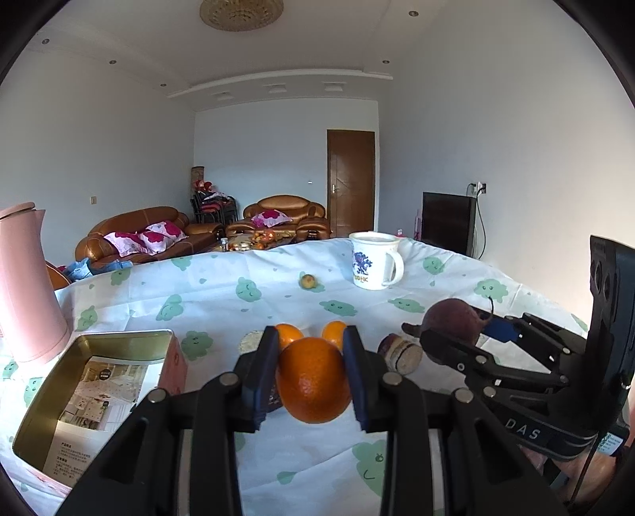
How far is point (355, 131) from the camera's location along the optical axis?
388.8cm

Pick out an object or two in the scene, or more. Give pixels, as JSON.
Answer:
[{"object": "open pink tin box", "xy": [91, 393]}]

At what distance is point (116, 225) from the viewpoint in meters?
2.05

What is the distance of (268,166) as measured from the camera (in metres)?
4.11

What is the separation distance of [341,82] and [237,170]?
2.47 m

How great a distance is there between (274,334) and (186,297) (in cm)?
34.2

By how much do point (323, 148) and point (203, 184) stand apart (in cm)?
226.7

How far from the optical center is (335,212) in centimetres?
438.4

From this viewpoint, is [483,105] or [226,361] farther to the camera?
[483,105]

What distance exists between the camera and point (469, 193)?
1377 mm

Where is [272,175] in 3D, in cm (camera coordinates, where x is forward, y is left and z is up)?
(415.1, 69.8, 175.6)

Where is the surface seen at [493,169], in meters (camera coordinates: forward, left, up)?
(1.123, -1.168, 0.655)

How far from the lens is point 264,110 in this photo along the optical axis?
3.77 meters

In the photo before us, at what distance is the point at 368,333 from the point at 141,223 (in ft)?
10.23

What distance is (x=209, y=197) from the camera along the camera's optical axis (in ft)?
12.58

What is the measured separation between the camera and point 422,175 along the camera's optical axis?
7.562ft

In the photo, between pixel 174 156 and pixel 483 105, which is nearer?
pixel 483 105

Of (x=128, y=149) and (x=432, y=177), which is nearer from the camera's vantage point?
(x=432, y=177)
